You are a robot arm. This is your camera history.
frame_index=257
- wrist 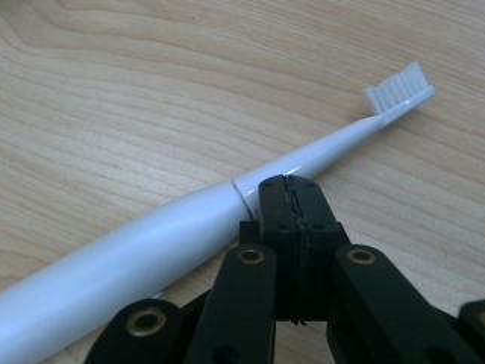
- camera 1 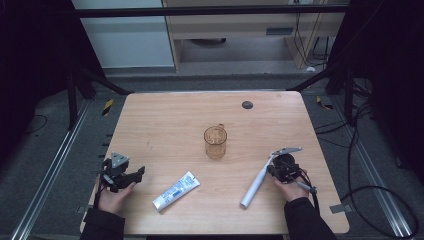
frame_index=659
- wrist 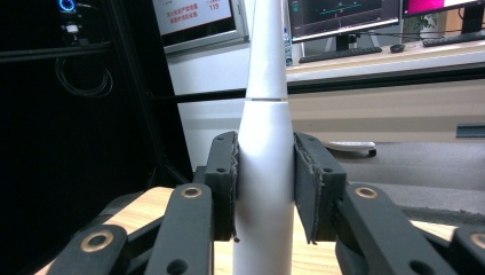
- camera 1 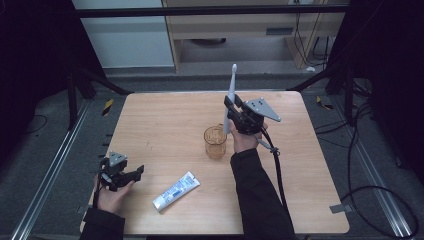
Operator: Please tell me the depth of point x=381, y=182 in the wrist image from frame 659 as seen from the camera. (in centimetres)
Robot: 139
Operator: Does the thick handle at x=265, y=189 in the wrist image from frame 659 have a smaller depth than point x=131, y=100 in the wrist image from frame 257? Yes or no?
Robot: yes
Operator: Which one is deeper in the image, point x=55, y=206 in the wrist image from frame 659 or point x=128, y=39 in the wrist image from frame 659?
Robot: point x=128, y=39 in the wrist image from frame 659
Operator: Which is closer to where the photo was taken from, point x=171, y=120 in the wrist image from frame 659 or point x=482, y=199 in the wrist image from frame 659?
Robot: point x=482, y=199 in the wrist image from frame 659
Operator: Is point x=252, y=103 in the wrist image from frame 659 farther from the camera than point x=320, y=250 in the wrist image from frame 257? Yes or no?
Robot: yes
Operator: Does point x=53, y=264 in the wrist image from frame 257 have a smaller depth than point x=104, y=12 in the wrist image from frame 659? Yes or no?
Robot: yes
